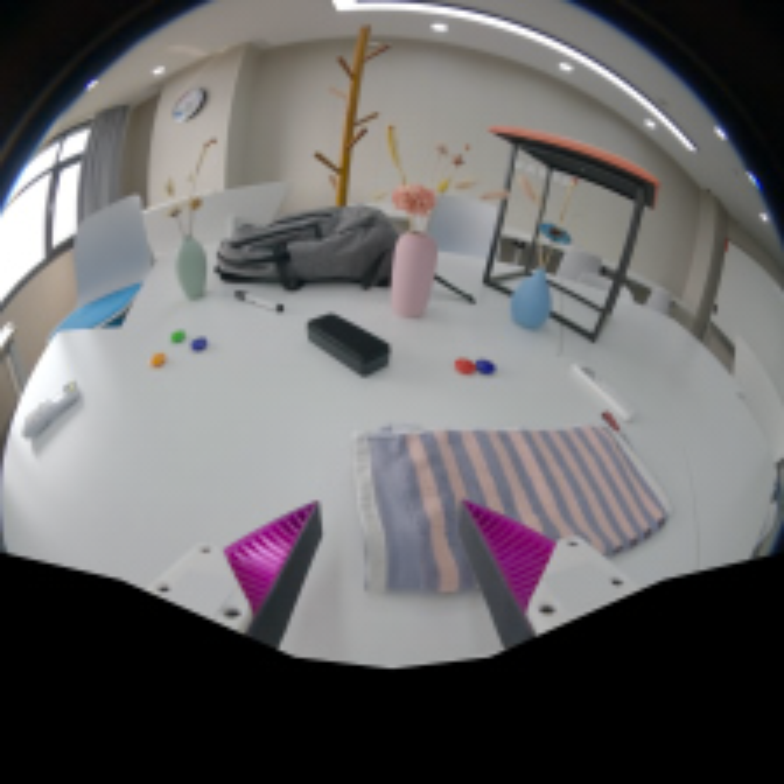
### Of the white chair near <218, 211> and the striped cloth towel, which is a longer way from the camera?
The white chair

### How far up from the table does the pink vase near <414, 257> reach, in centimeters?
Roughly 14cm

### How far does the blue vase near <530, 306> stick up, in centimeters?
Roughly 11cm

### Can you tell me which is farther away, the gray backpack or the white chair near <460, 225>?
The white chair

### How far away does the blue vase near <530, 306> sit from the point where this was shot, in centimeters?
Roughly 56cm

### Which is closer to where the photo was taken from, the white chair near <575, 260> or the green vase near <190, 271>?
The green vase

